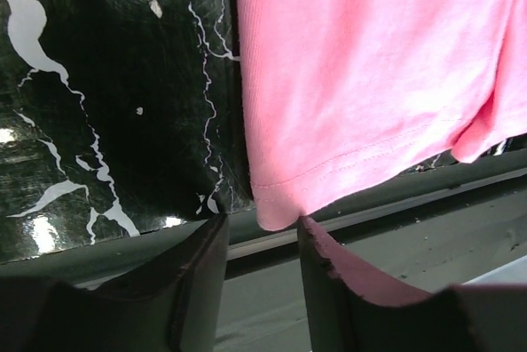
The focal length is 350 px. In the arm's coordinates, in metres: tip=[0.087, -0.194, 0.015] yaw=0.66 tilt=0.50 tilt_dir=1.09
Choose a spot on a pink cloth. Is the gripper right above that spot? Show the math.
Pink cloth: pixel (380, 67)
Going straight down, the gripper lands at: (261, 224)
Gap right in the picture ≈ 0.050 m
Gap up in the picture ≈ 0.061 m
Picture right, in the arm's axes = (cos(yaw), sin(yaw)) = (cos(0.66), sin(0.66)) = (0.790, 0.613)
Picture up, in the arm's axes = (-sin(yaw), cos(yaw)) = (-0.613, 0.790)
Move = gap right × picture right + gap up × picture up = 0.050 × (0.790, 0.613) + 0.061 × (-0.613, 0.790) = (0.002, 0.079) m
Goal = tip + move = (0.087, -0.194) + (0.002, 0.079) = (0.089, -0.115) m
Length of the move = √(0.002² + 0.079²) = 0.079 m
Lined up (within 0.02 m)? 0.079 ≥ 0.02, so no
